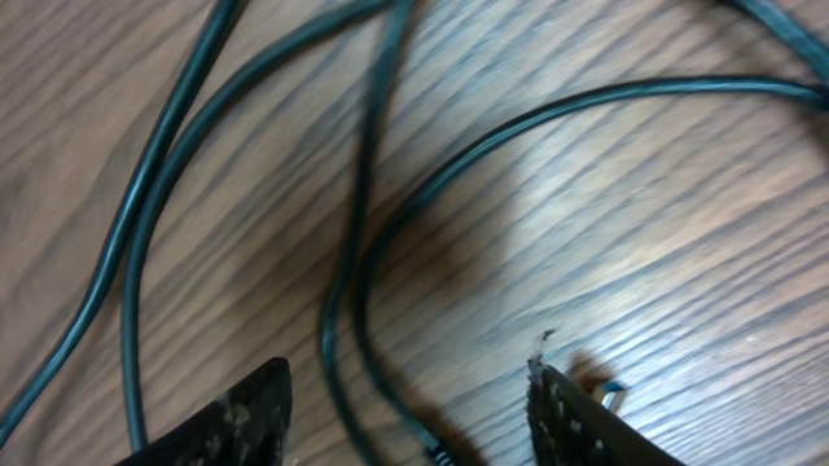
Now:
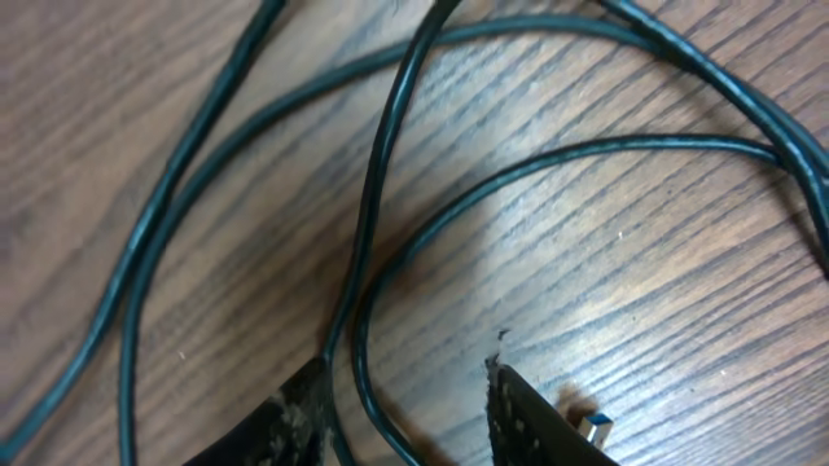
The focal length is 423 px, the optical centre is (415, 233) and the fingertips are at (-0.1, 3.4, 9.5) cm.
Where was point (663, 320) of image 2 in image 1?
[686, 282]
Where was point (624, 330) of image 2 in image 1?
[643, 293]
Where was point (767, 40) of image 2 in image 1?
out of view
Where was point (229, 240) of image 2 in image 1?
[226, 200]
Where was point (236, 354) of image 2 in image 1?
[236, 319]
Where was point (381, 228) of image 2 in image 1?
[377, 189]
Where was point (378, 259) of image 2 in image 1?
[378, 220]
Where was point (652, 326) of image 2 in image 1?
[673, 289]
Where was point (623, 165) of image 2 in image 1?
[644, 112]
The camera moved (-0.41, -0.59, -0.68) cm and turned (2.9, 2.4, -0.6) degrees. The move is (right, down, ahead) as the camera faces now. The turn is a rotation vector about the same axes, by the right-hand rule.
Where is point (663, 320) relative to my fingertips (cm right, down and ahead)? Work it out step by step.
Same point in image 1: (686, 282)
Lens distortion: small
Corrected for the turn = (686, 282) rotated by (-2.9, -2.4, 0.6) degrees = (663, 305)
Shift in y = 305 - 320 = -15 px
Pixels from centre = 305 - 233 = 72 px
Depth = (focal length · move down - pixels from centre · move ahead) / shift = (423 · (-0.59) - 72 · (-0.68)) / (-15) = (-249.57 - (-48.96)) / (-15) = -200.61 / (-15) = 13.4 cm
Right of the camera ≈ 8.0 cm
Down from the camera ≈ 2.8 cm
From the fingertips = (right, down, depth) - fingertips = (8.0, 2.8, 13.4) - (-0.1, 3.4, 9.5) = (8.1, -0.6, 3.9) cm
Between the fingers? no
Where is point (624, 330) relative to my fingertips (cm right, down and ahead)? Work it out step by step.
Same point in image 1: (643, 293)
Lens distortion: small
Corrected for the turn = (643, 293) rotated by (-2.9, -2.4, 0.6) degrees = (622, 316)
Shift in y = 316 - 330 = -14 px
Pixels from centre = 316 - 233 = 83 px
Depth = (focal length · move down - pixels from centre · move ahead) / shift = (423 · (-0.59) - 83 · (-0.68)) / (-14) = (-249.57 - (-56.44)) / (-14) = -193.13 / (-14) = 13.8 cm
Right of the camera = (x - centre x) · depth / focal length = (624 - 415) · 13.8 / 423 = 6.8 cm
Down from the camera = (y - centre y) · depth / focal length = (330 - 233) · 13.8 / 423 = 3.2 cm
From the fingertips = (right, down, depth) - fingertips = (6.8, 3.2, 13.8) - (-0.1, 3.4, 9.5) = (6.9, -0.2, 4.3) cm
Between the fingers? no
